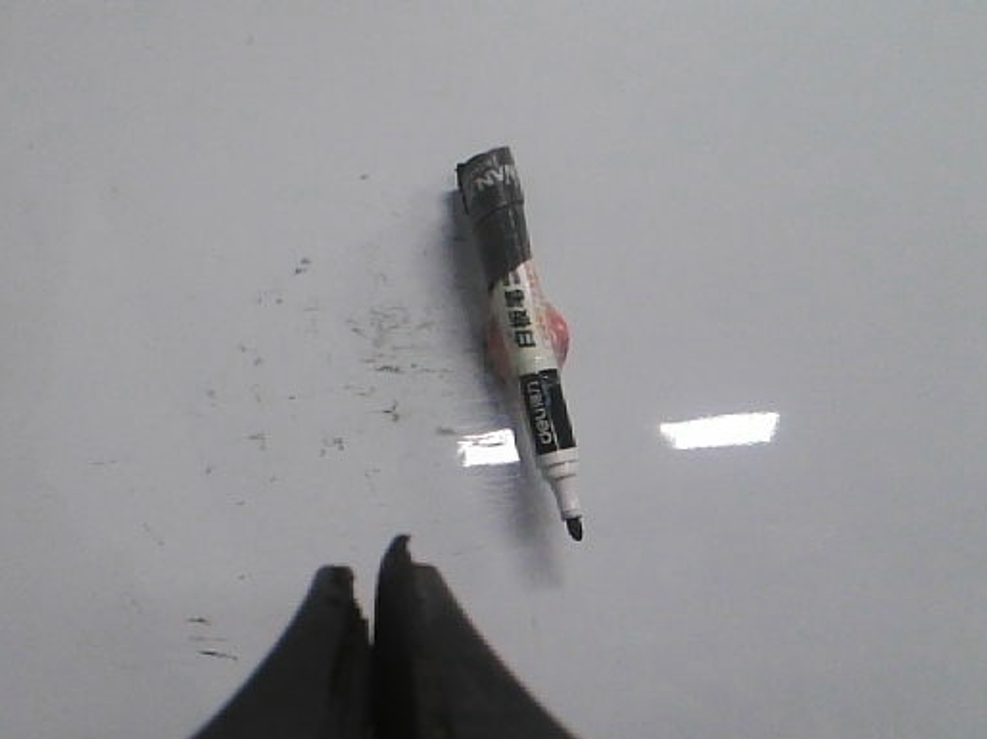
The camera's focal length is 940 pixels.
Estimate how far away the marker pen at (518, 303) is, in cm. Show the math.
Real span ≈ 14.0 cm
Endpoints: (481, 153), (578, 541)
Apparent span = √((578 - 481)² + (541 - 153)²) = 400 px
Distance = focal length · real span / apparent span = 940 · 14.0 / 400 = 32.9 cm
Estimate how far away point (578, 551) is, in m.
0.341
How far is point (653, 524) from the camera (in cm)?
34.0
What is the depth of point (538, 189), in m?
0.356
